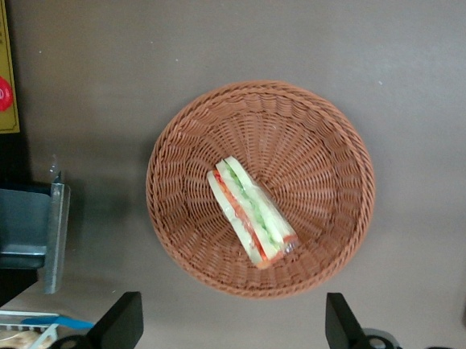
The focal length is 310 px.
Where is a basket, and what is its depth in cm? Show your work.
Pixel: (338, 169)
Edge pixels: (146, 189), (374, 189)
Size in the image = 374 − 146 = 228 px
Real size ≈ 29.1 cm
Depth = focal length × real size ÷ size in the image = 310 × 29.1 ÷ 228 = 39.6 cm
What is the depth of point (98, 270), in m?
0.51
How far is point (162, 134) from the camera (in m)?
0.38
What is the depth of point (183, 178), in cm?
44.4
